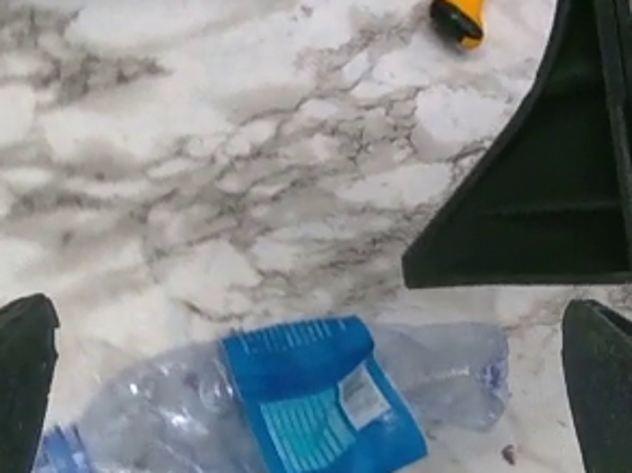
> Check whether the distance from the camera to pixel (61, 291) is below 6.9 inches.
no
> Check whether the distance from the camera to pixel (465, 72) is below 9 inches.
no
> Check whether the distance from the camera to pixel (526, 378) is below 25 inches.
yes
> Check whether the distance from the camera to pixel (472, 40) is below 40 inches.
yes
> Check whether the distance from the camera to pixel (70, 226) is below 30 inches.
yes
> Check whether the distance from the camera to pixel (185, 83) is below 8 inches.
no
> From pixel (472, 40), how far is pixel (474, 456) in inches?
10.1
